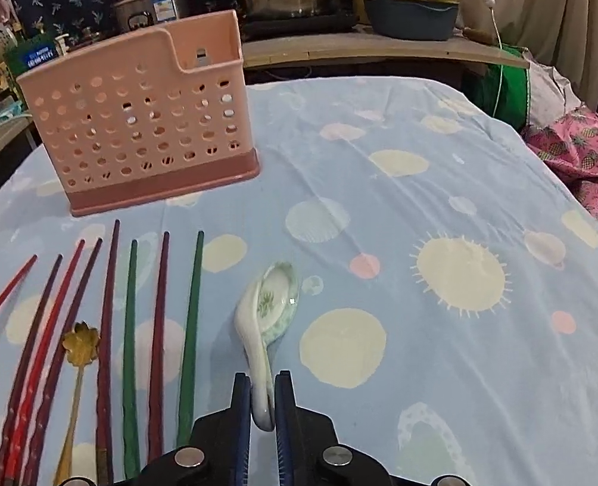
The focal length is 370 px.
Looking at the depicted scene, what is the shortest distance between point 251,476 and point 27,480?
125mm

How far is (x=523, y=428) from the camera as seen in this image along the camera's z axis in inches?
5.51

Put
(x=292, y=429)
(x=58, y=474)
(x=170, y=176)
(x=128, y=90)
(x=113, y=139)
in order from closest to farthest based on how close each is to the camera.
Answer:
(x=292, y=429) → (x=58, y=474) → (x=128, y=90) → (x=113, y=139) → (x=170, y=176)

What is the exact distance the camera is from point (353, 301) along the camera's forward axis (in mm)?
207

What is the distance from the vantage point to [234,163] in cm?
31.1

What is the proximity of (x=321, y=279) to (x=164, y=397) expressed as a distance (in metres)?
0.11

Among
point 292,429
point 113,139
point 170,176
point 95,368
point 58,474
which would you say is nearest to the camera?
point 292,429

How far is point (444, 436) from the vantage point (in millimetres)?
143

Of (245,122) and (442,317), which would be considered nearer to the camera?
(442,317)

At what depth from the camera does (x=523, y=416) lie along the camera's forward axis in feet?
0.47

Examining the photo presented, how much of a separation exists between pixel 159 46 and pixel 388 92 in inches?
13.65

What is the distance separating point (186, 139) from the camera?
0.936 ft

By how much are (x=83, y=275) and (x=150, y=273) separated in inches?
2.22

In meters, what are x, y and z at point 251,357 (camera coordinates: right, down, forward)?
(-0.017, 0.040, 0.127)

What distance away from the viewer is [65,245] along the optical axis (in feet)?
0.89

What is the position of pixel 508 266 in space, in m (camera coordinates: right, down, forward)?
(0.141, 0.011, 0.219)

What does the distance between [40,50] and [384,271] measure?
2.765 feet

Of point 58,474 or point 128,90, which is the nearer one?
point 58,474

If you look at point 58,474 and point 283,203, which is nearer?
point 58,474

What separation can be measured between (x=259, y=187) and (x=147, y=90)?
121 millimetres

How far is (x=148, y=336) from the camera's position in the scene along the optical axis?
198mm

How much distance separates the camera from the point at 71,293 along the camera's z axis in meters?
0.23

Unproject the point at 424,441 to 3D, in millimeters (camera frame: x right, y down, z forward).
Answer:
(60, 87, 143)
